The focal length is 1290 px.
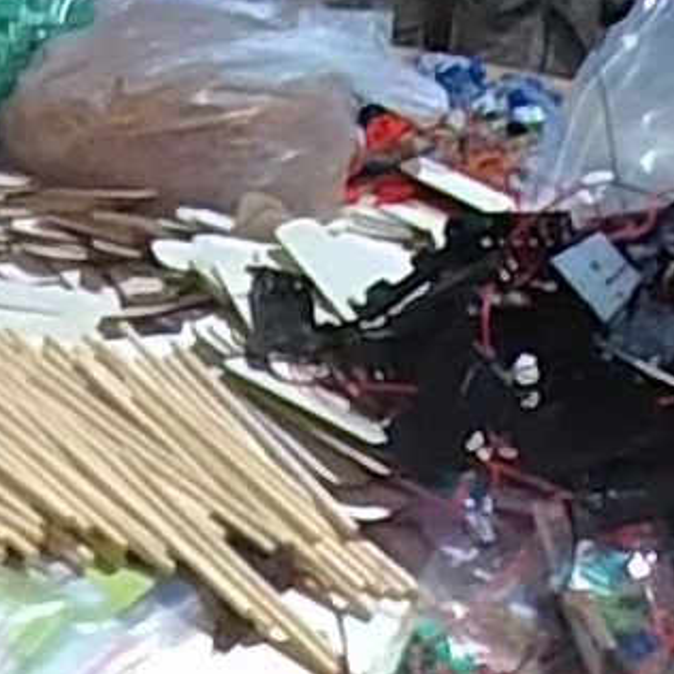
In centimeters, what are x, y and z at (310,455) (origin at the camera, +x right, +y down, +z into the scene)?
(-1.2, 5.2, 57.7)

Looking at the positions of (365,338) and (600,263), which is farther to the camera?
(365,338)

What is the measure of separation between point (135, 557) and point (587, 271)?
22.1 cm

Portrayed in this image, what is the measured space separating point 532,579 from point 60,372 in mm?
228

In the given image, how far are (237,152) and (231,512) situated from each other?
1.176ft

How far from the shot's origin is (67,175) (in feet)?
2.837

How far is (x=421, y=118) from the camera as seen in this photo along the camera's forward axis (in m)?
1.007

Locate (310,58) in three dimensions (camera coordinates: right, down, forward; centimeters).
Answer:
(-1.9, -19.7, 90.7)

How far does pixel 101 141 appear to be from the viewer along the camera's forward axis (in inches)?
33.25

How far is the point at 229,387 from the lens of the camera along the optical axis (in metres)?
0.611

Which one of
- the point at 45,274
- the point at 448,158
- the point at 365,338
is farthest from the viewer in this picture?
the point at 448,158

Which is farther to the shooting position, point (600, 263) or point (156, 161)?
point (156, 161)

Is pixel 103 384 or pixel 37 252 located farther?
pixel 37 252

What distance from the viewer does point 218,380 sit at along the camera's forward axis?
615 millimetres

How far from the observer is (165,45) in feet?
2.883

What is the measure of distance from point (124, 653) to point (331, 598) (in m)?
0.093

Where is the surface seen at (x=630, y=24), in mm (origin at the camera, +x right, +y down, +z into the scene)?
(199, -214, 895)

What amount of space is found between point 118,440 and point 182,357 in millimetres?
86

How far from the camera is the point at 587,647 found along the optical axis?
49.4 centimetres

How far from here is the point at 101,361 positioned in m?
0.601

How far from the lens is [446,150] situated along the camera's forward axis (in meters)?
1.016

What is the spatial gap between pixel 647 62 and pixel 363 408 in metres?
0.426

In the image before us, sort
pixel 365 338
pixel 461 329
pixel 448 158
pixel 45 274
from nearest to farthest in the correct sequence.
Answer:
pixel 461 329 < pixel 365 338 < pixel 45 274 < pixel 448 158
